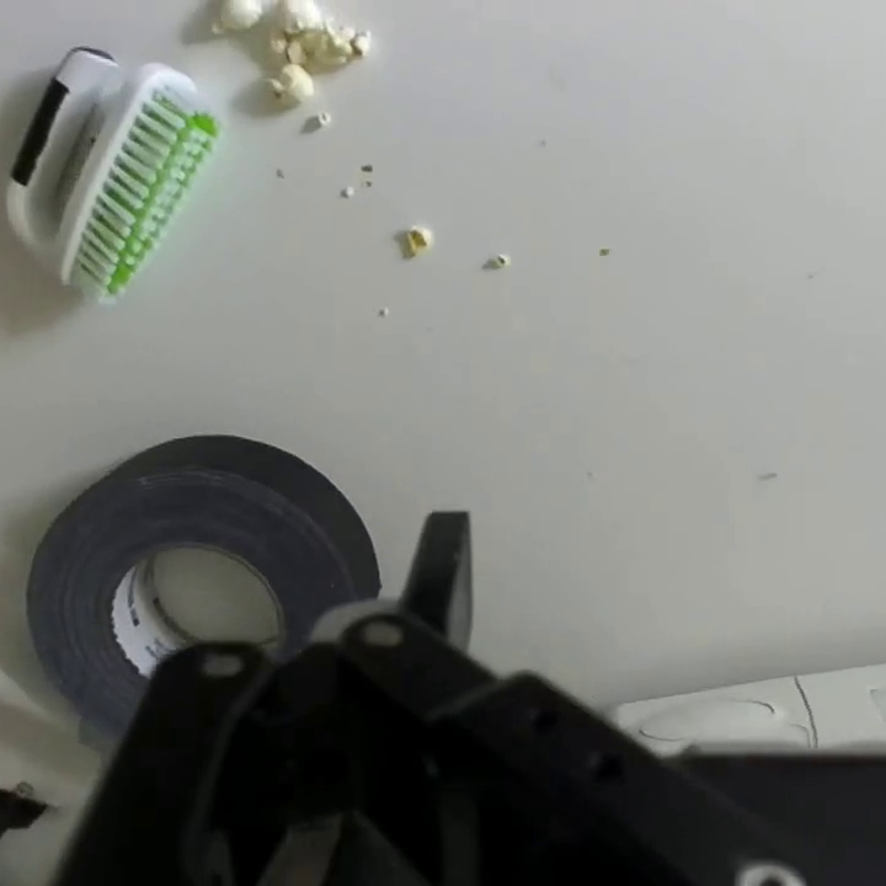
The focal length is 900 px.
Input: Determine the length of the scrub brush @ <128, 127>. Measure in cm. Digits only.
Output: 10.2
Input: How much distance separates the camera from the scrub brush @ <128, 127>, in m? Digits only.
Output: 0.371
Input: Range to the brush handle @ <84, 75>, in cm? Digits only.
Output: 38.8
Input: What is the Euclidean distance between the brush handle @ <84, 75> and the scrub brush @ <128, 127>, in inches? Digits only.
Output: 1.6
